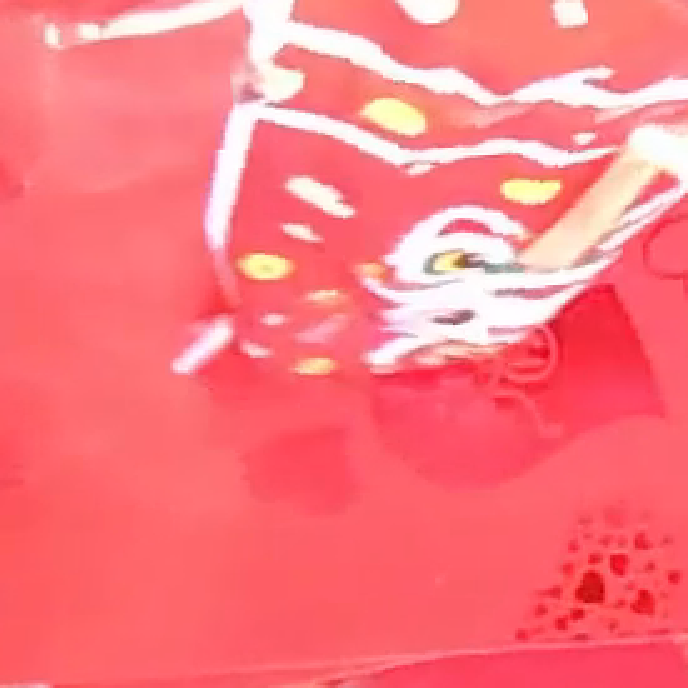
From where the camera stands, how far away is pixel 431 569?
0.402m

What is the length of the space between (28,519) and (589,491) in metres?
0.148

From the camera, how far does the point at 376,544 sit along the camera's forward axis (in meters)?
0.404

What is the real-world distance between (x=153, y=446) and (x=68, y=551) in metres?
0.035

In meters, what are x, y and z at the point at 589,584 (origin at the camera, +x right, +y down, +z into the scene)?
(0.065, 0.064, 0.398)

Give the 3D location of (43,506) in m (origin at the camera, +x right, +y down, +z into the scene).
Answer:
(-0.078, 0.042, 0.402)

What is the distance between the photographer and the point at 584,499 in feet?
1.323

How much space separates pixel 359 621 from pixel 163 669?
0.170ft

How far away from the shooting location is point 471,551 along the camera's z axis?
0.403m

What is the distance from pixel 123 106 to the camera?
42.5cm

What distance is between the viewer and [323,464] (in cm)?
40.7

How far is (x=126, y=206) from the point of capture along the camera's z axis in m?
0.417

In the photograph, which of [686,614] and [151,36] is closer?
[686,614]

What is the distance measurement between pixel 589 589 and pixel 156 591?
114 mm

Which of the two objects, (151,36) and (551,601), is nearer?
(551,601)

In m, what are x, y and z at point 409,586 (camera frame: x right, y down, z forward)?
(0.017, 0.064, 0.401)

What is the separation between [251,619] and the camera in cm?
39.9

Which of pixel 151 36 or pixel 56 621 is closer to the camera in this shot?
pixel 56 621

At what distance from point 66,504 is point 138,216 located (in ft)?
0.262

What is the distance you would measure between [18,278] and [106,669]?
4.15 inches

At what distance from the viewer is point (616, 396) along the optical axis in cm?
40.8
